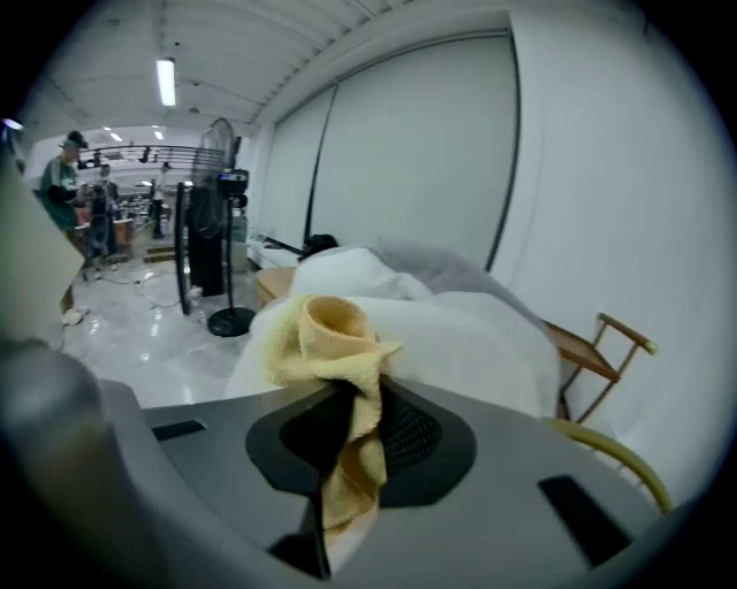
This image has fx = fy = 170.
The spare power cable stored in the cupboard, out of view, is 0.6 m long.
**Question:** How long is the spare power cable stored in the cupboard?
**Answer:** The spare power cable is 0.6 m long.

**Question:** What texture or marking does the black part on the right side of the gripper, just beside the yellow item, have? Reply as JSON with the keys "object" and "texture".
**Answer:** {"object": "black gripper part", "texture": "a grid of small raised dots or bumps"}

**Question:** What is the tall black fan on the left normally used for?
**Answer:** It is normally used to blow air around a room to keep people cool.

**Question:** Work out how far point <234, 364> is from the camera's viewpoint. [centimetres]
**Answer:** 88.8

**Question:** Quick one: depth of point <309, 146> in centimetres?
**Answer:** 165.3

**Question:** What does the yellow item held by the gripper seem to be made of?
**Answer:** Soft, fuzzy fabric

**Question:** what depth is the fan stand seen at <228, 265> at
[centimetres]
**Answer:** 106.5

